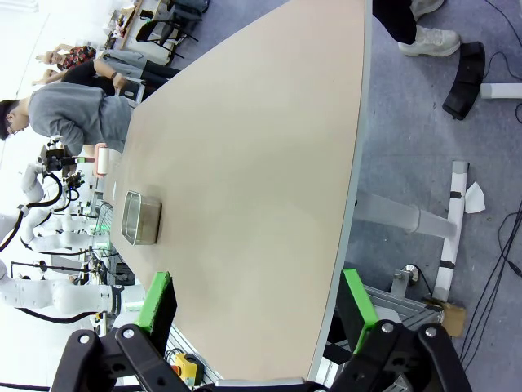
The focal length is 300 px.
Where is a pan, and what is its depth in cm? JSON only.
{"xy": [140, 216], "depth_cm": 63.7}
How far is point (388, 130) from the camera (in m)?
1.186
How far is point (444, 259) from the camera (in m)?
0.898
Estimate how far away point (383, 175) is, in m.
1.175
